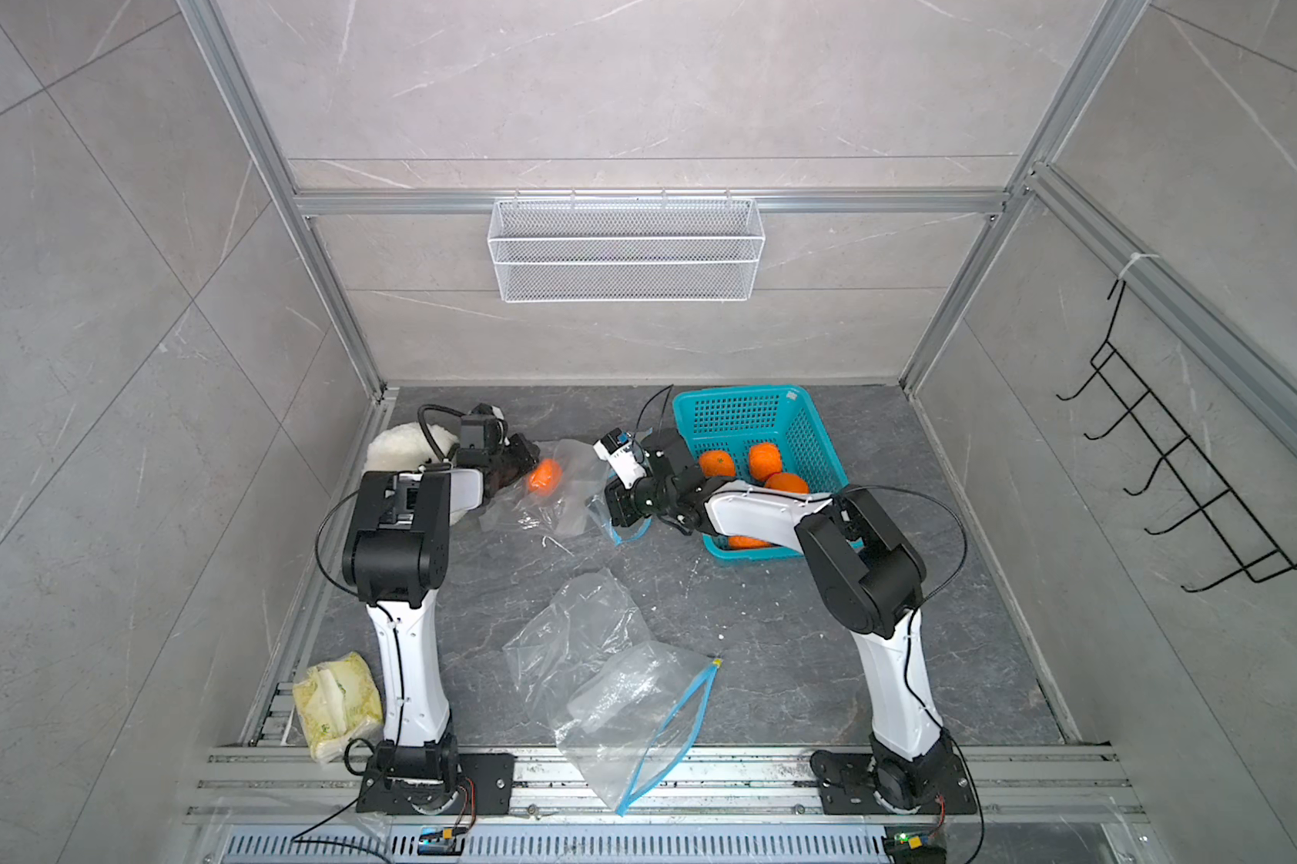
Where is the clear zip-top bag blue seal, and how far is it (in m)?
(618, 703), 0.770 m
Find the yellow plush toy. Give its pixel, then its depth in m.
(339, 699), 0.791 m
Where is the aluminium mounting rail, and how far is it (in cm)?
(246, 785), 76.4 cm
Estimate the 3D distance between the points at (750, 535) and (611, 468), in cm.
27.6
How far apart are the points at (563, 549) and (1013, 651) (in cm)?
72.9
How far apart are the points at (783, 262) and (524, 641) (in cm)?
80.0
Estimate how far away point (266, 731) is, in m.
0.818
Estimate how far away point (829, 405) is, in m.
1.200
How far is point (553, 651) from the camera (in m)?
0.829
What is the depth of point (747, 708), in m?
0.816
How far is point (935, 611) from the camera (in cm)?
91.0
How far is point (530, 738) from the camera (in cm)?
79.1
